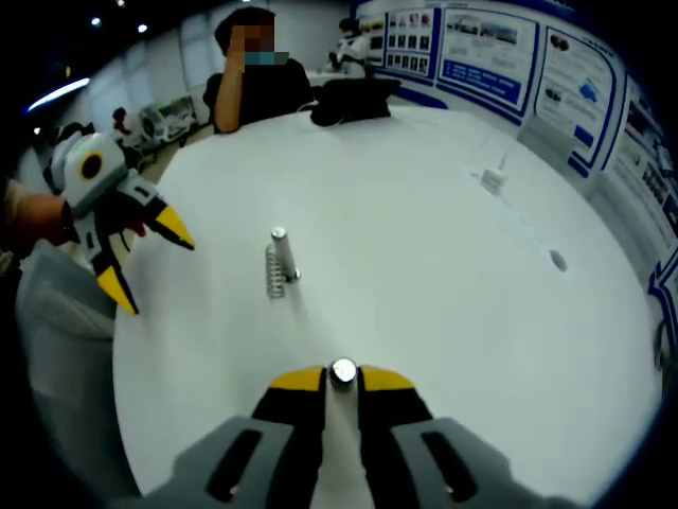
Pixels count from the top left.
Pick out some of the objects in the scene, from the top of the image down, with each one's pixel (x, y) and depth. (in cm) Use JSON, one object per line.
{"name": "black bag", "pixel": [339, 101], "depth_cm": 42.0}
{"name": "metal spring", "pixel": [274, 278], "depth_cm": 19.4}

